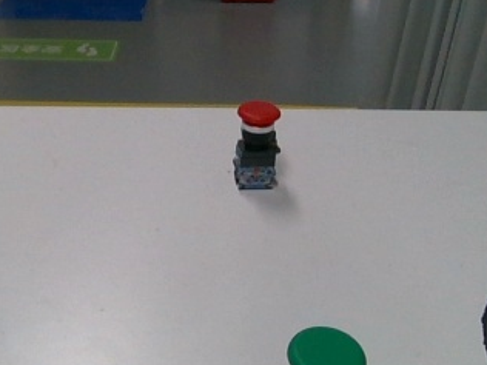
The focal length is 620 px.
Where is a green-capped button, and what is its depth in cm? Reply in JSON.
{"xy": [327, 356], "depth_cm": 29.1}
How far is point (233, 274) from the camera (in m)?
0.457
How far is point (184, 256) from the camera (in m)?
0.477
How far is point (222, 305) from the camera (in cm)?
42.9
